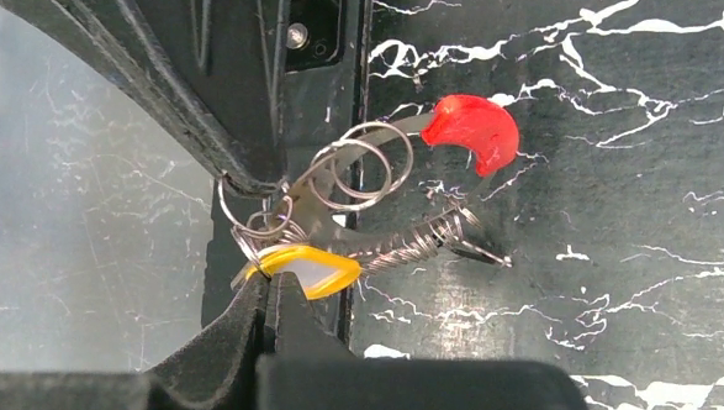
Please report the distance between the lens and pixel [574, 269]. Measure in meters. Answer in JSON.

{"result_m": 0.310}

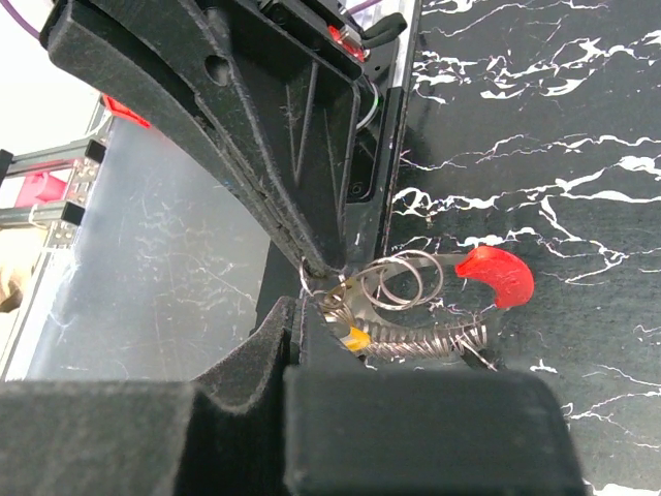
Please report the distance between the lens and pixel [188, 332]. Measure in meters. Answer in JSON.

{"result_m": 0.481}

